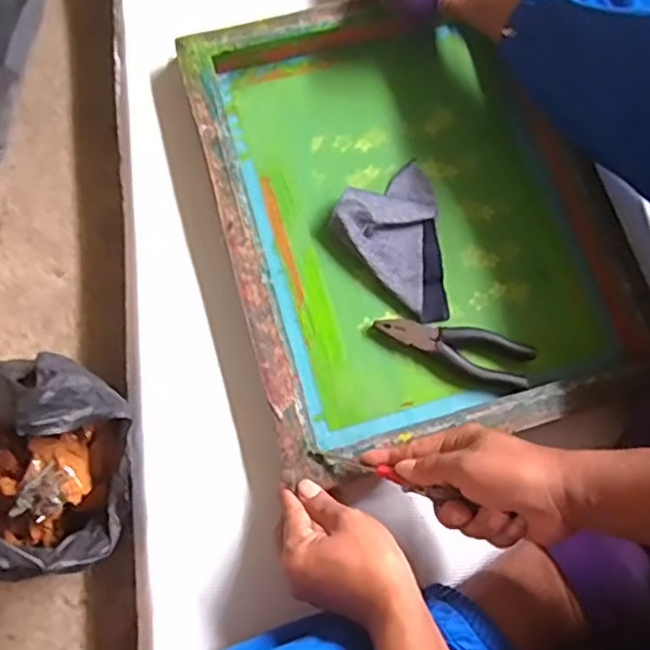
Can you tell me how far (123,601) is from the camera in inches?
25.12

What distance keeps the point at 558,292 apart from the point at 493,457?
0.23 m

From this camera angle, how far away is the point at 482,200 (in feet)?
2.18

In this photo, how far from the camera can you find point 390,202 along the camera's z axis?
0.64m

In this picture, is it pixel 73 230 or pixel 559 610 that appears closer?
pixel 559 610

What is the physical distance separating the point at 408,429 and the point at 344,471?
0.214 feet

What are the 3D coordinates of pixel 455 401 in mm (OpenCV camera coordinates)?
(117, 69, 597)

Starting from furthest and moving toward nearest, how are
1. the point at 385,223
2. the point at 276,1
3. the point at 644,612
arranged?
the point at 276,1
the point at 385,223
the point at 644,612

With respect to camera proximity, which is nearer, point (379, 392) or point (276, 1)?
point (379, 392)

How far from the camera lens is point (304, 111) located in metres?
0.68

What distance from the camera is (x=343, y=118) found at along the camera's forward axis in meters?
0.68

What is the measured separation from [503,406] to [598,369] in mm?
102

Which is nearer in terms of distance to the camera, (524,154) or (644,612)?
(644,612)

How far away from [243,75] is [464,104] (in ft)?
0.75

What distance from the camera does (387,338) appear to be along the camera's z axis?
61.7 cm

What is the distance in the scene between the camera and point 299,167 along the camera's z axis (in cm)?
66.4

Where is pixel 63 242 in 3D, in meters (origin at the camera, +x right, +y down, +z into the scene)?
(-0.278, -0.088, 0.713)

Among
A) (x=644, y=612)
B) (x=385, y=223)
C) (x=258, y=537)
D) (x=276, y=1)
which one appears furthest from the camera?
(x=276, y=1)

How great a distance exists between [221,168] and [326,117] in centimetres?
13.0

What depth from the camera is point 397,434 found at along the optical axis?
56.6 cm

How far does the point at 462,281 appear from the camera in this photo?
637 millimetres

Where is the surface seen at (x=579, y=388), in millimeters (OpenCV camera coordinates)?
(220, 54, 572)

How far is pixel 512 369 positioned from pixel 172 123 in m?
0.40
